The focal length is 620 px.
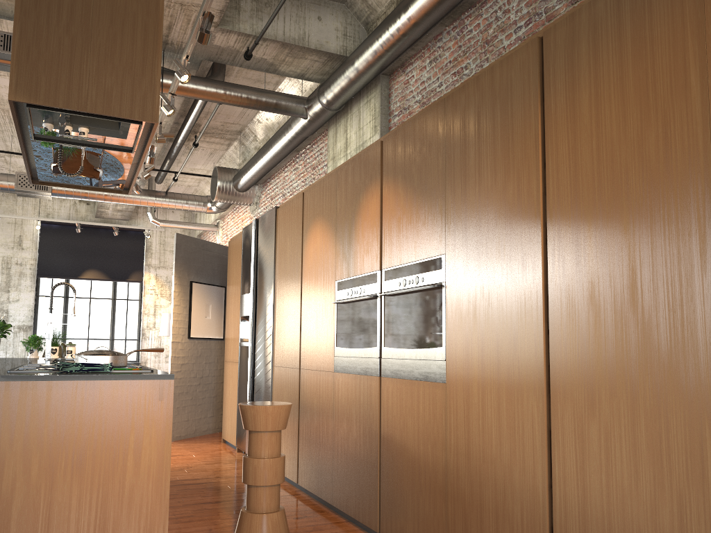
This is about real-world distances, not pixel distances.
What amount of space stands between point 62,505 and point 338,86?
17.2ft

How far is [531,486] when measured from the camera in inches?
118

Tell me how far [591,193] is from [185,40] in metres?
5.29

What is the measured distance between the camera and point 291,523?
16.1ft

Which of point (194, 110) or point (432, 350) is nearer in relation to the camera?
point (432, 350)

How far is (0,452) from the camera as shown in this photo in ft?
8.63

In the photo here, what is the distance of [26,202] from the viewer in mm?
15122

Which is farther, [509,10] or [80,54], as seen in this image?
[509,10]

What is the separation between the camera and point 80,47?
2968mm

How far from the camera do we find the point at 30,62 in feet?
9.42

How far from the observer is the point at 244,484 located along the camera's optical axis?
6.28m

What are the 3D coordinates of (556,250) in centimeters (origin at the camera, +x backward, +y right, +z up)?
(-294, 96, 17)

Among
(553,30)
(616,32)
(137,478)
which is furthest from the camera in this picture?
(553,30)

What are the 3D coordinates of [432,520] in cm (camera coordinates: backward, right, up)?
(-380, 47, -145)

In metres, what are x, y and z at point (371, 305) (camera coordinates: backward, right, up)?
(-4.74, 0.13, -0.14)

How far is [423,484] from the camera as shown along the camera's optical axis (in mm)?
3916

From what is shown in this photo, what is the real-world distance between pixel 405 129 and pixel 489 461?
235 centimetres

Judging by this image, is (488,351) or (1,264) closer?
(488,351)

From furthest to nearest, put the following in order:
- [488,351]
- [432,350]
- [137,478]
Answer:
[432,350] → [488,351] → [137,478]

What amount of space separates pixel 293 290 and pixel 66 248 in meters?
11.2

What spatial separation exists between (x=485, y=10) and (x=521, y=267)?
9.67 ft

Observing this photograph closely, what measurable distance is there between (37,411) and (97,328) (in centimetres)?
1395

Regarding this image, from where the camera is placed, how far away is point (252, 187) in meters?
11.2
